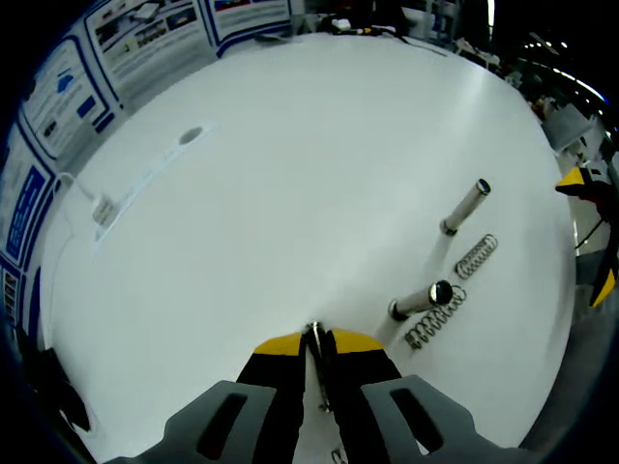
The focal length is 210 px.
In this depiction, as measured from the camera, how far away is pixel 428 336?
0.111 m

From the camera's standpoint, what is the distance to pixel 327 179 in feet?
0.573

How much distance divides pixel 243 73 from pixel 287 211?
446 mm

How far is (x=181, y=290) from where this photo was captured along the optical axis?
0.139m

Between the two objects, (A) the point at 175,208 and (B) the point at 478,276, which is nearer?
(B) the point at 478,276

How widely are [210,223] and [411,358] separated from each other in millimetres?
188

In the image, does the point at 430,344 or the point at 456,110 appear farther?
the point at 456,110

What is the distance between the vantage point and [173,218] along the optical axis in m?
0.171

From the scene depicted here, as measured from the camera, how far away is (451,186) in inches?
6.44

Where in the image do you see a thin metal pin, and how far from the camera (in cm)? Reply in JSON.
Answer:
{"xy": [315, 336], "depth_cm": 11.4}

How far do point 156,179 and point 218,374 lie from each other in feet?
0.792

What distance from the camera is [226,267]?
0.145 meters

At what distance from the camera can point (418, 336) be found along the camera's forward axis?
112 millimetres

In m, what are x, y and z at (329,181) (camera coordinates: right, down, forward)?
(0.015, -0.048, 0.173)

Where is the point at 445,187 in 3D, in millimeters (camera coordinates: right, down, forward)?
(128, -48, 164)

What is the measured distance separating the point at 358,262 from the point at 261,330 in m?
0.081

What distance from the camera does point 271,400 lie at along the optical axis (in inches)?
2.04

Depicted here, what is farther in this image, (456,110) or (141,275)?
(456,110)
